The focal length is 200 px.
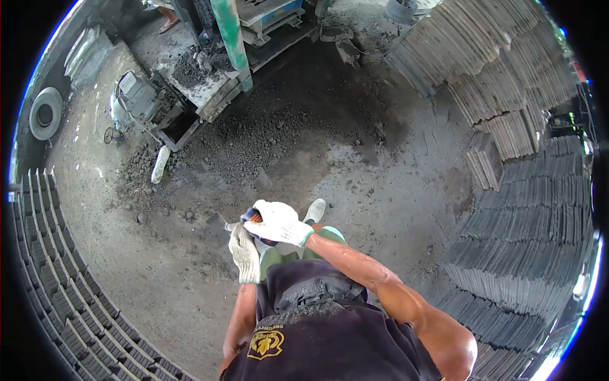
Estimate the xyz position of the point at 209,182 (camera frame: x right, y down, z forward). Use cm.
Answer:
(-66.6, -7.3, 118.8)

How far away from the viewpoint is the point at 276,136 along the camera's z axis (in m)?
1.255

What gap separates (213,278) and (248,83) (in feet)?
4.443

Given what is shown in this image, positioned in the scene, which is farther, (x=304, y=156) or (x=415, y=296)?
(x=304, y=156)

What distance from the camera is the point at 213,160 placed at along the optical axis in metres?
1.191

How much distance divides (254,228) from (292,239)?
93 millimetres

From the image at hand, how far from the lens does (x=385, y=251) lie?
52.14 inches

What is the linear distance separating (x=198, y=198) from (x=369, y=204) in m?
1.192

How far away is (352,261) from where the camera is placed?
375 mm

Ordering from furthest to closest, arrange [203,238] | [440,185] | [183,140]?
[440,185], [203,238], [183,140]

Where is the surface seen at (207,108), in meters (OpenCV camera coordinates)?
(-0.557, -0.464, 0.893)

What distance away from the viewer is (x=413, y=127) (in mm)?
1315

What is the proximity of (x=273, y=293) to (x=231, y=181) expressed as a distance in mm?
924

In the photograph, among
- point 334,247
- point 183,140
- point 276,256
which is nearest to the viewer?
point 334,247

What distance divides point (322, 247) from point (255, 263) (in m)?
0.164

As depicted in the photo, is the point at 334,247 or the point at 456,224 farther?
the point at 456,224

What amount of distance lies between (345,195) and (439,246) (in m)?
0.971

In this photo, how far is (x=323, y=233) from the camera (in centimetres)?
78.2

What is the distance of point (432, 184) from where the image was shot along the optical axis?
133.3 centimetres

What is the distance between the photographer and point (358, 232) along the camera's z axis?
133.6cm

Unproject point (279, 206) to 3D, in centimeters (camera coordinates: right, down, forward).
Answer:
(-6.6, 2.9, 43.9)

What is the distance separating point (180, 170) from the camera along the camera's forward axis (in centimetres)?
112.5
